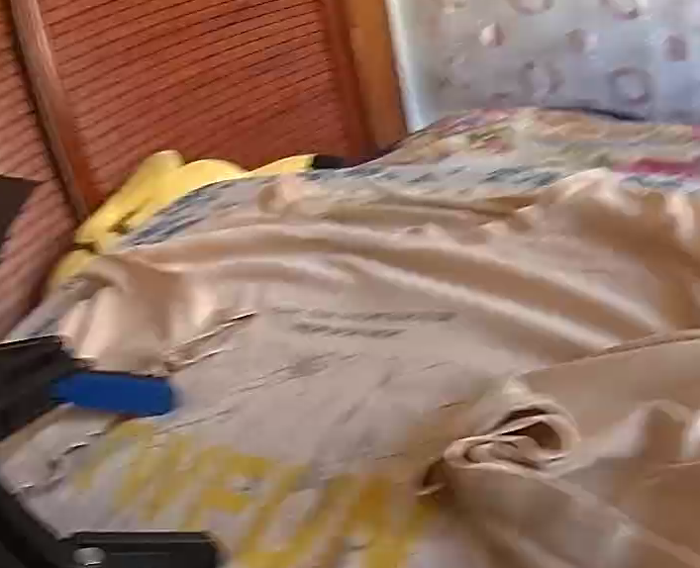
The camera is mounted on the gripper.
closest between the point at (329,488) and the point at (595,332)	The point at (329,488).
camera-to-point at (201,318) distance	34.8 centimeters.
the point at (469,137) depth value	127.6 centimeters.
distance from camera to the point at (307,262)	36.6 centimeters.
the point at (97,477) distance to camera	26.3 centimeters.
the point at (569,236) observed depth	31.8 centimeters.
